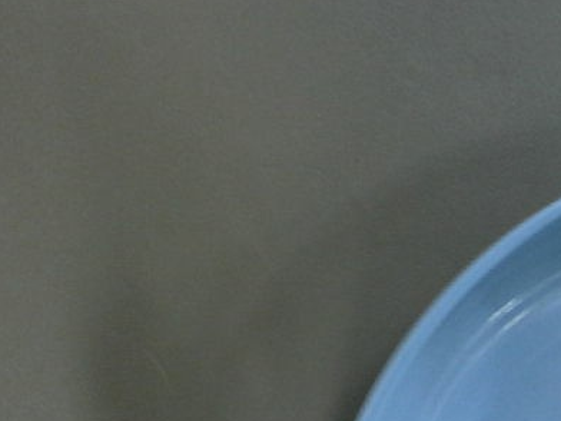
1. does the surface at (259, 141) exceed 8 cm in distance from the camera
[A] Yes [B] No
A
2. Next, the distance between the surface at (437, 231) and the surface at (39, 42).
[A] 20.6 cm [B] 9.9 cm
B
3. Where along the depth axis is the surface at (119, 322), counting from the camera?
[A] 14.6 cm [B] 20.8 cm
A
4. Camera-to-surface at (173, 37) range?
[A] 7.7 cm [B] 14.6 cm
B
